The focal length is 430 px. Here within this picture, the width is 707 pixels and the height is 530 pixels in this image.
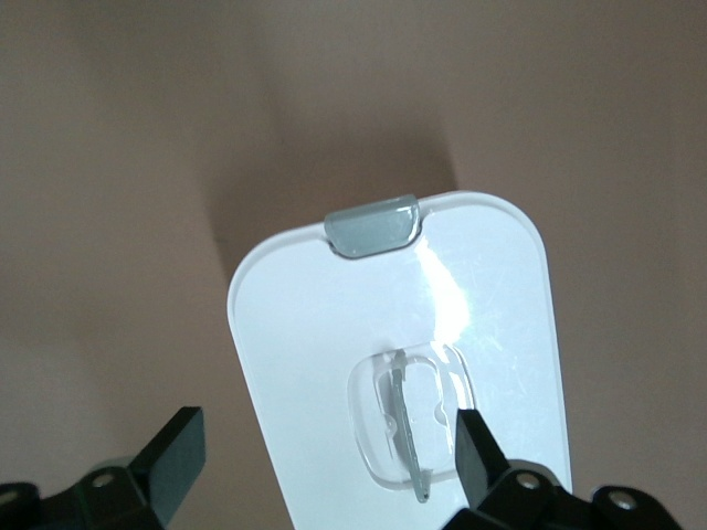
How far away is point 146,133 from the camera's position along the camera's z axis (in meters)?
0.420

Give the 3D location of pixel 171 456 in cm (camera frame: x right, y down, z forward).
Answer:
(-5.5, 5.5, 12.5)

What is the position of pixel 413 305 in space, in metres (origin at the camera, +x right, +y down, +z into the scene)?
(0.041, 0.026, 0.310)

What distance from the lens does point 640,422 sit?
52.0 cm

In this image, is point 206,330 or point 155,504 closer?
point 155,504

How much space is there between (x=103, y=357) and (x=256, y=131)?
30.2cm

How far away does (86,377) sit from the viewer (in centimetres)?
47.8

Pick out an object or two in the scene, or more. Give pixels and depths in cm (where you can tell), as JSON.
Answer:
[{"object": "clear handle", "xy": [403, 421]}, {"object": "lid", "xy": [398, 364], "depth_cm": 32.3}]

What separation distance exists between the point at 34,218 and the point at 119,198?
91 mm

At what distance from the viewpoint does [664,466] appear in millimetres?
537

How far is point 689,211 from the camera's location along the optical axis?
18.14 inches

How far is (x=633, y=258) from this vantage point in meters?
0.471

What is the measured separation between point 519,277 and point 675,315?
312 mm

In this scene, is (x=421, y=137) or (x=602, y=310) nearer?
(x=421, y=137)

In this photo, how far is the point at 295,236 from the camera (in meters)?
0.298

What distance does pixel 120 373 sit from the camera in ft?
1.570

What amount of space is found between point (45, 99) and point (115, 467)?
43.7cm

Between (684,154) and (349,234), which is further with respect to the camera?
(684,154)
